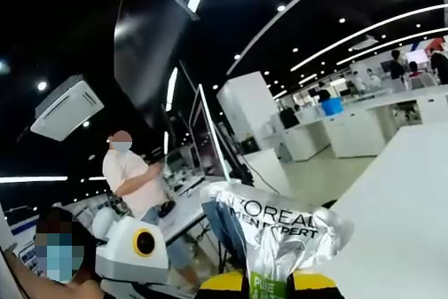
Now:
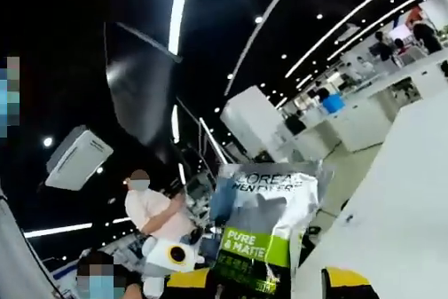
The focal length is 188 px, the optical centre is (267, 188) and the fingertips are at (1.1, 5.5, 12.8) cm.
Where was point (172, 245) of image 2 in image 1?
[140, 229]
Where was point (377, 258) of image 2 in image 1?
[358, 272]
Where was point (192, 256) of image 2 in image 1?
[162, 246]
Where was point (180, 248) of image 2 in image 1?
[149, 235]
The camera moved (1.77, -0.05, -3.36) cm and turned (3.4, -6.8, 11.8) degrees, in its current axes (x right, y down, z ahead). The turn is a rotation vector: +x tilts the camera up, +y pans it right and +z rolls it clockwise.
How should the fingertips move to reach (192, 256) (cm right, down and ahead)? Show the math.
Same point in image 1: (162, 246)
Lens distortion: too large to triangulate
Depth by eye ≈ 23.0 cm
Right of the camera ≈ -10.2 cm
Down from the camera ≈ 9.3 cm
From the fingertips = (right, down, depth) - fingertips = (-10.2, 9.3, 23.0) - (1.1, 5.5, 12.8) = (-11.3, 3.8, 10.2) cm
Between the fingers? no
